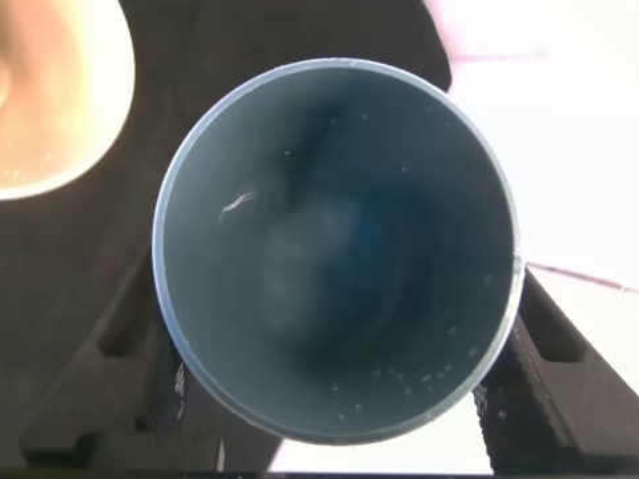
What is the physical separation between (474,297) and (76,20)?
0.479ft

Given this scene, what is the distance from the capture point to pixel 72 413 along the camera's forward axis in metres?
0.07

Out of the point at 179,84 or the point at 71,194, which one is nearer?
the point at 71,194

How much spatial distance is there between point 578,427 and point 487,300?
0.03 m

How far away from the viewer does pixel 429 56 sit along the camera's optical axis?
1.416 feet

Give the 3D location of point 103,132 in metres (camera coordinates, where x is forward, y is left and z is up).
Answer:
(0.133, 0.068, 0.034)

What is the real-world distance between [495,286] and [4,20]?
8.19 inches

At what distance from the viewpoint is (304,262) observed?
128 mm

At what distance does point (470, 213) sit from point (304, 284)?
5.4cm

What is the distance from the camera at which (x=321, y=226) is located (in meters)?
0.13

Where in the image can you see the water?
[309,266]

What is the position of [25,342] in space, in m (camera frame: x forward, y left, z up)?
(0.220, 0.157, -0.055)

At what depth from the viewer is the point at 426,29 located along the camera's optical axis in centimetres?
41.8

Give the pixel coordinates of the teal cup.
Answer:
(334,253)

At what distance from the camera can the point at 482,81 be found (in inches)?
19.00

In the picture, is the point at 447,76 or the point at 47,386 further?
the point at 447,76

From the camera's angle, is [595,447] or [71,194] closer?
[595,447]

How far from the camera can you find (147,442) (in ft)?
0.21

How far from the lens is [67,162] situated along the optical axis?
131 mm
